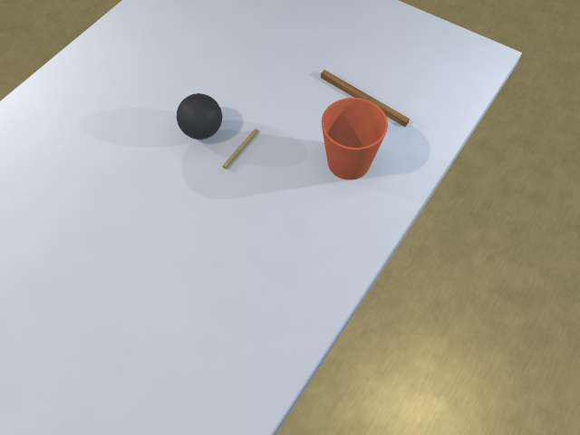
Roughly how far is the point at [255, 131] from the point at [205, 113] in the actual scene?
Around 85 millimeters
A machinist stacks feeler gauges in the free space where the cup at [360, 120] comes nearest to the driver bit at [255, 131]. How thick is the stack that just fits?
Around 111 millimeters
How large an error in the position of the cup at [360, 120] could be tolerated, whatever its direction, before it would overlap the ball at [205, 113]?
Around 156 millimeters
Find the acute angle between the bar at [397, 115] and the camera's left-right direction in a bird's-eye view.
Around 39°
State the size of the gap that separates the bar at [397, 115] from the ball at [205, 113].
Around 179 millimeters
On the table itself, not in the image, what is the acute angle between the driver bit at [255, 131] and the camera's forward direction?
Around 34°
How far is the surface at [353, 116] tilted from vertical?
Around 9°
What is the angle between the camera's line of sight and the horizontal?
Around 60°
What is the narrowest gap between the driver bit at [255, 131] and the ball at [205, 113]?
Around 39 millimeters
